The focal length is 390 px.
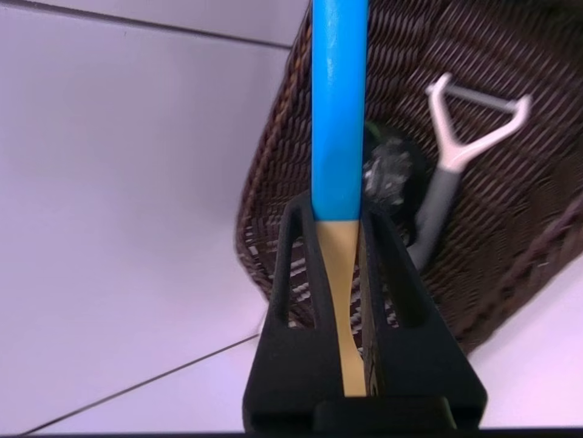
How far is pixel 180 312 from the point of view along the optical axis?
402 millimetres

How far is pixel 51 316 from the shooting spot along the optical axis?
290 millimetres

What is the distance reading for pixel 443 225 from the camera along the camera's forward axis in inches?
11.19

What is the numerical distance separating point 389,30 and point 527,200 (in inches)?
5.91

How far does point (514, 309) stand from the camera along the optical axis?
0.590 ft

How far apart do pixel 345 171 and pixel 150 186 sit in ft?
0.607

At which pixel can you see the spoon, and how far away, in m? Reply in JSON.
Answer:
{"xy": [339, 110], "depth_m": 0.112}

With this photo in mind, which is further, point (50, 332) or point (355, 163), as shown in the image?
point (50, 332)

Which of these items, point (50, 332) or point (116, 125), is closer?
point (116, 125)

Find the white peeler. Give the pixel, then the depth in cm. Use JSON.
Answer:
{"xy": [466, 143], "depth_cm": 27.9}

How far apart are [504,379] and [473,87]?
219mm

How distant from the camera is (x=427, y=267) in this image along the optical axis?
317 millimetres

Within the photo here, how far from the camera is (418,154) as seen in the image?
0.280 m

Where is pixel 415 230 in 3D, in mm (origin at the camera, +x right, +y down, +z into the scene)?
(94, 9, 292)

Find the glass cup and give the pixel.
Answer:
(390, 177)

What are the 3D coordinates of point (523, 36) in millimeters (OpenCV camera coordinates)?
(148, -116, 242)

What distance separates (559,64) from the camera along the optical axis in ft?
0.751

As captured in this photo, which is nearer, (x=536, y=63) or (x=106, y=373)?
(x=536, y=63)

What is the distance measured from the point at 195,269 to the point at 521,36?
0.312 m

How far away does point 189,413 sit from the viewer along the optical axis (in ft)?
1.578
